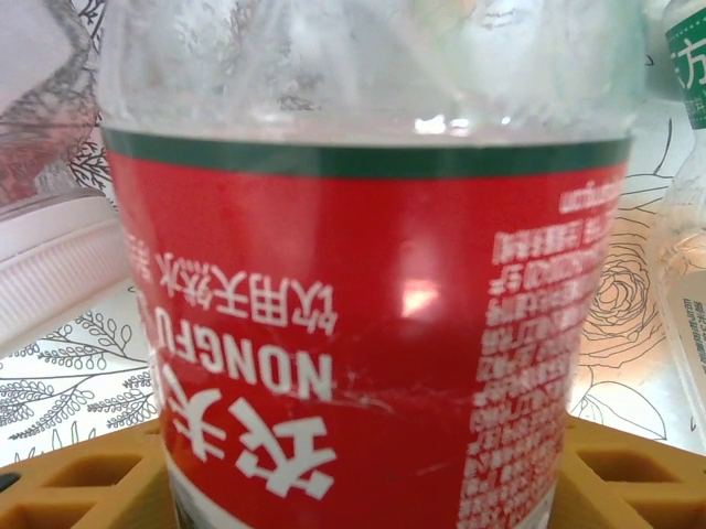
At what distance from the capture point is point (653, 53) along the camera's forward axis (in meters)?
0.092

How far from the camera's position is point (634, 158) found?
9.7 centimetres

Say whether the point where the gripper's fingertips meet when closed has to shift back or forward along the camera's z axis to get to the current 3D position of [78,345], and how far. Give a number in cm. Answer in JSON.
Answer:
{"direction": "forward", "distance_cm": 1.9}

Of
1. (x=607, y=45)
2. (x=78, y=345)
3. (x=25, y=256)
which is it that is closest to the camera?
(x=25, y=256)

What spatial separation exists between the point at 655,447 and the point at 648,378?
5.0 centimetres

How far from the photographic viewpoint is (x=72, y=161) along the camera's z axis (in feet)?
0.335

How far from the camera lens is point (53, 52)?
0.316 feet

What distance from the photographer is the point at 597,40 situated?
0.291ft

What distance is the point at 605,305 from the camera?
106mm

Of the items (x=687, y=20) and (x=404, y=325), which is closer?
(x=404, y=325)

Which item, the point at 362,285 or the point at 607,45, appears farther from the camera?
the point at 607,45

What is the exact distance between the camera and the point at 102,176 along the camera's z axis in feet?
0.336

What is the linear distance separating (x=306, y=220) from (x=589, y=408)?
10.5cm

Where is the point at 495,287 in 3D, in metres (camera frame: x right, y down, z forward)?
(0.016, 0.002, 0.046)

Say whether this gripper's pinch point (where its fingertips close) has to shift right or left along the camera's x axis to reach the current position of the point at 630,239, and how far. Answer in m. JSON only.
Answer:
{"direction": "right", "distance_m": 0.065}

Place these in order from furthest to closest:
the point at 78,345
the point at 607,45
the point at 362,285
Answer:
the point at 78,345 → the point at 607,45 → the point at 362,285

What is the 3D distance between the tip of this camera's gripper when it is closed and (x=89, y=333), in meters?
0.073

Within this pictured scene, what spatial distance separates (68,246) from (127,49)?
0.157 ft

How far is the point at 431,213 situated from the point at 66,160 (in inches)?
3.82

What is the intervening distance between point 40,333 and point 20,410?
0.066 meters

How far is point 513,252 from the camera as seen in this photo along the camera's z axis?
0.046 m

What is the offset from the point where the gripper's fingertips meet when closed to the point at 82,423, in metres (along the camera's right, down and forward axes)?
(-0.075, 0.009, 0.025)

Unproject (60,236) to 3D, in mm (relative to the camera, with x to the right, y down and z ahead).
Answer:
(-49, -5, 73)

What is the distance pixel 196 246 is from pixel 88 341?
0.087 m

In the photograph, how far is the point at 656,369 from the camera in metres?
0.109

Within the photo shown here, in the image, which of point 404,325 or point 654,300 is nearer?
point 404,325

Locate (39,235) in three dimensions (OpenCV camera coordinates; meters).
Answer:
(-0.050, -0.005, 0.070)
